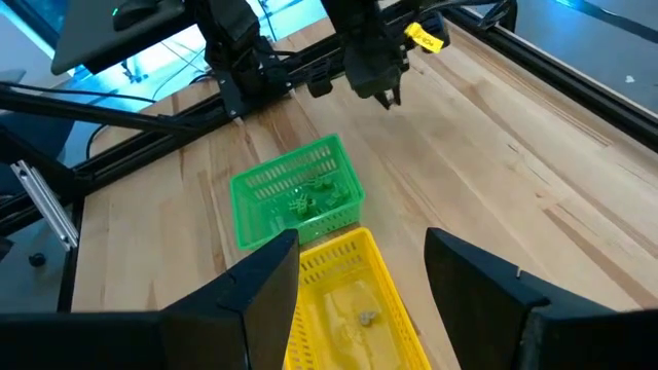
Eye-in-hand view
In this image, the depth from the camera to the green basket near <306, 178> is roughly 455 millimetres.
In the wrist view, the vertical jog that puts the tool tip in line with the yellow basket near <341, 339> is 208 millimetres down.
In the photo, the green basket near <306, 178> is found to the left of the gripper.
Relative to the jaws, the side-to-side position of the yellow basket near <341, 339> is 5 millimetres left.
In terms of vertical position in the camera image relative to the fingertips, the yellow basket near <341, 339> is further down.
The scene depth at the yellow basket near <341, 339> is 334 millimetres.
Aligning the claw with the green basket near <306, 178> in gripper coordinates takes 50 millimetres left and 96 millimetres down.
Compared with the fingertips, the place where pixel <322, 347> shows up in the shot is lower.
